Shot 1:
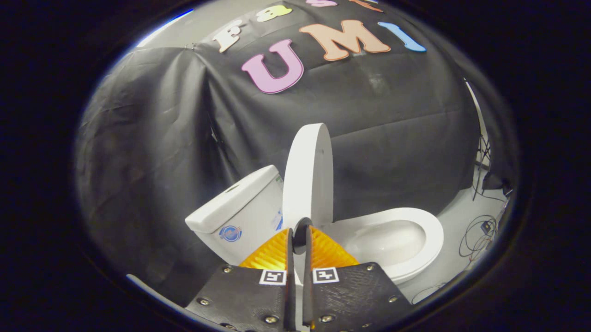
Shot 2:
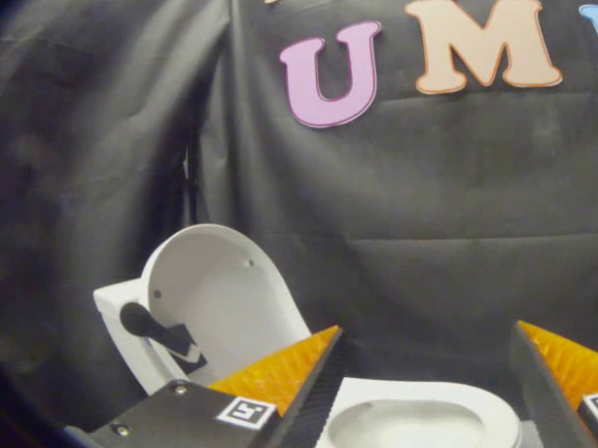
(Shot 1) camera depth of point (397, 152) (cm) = 58
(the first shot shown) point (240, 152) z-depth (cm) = 74
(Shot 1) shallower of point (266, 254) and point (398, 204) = point (266, 254)
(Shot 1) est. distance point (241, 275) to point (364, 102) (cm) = 71
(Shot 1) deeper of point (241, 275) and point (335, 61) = point (335, 61)
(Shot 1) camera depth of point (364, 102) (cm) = 55
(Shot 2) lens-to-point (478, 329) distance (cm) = 66
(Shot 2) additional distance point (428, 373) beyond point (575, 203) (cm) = 25
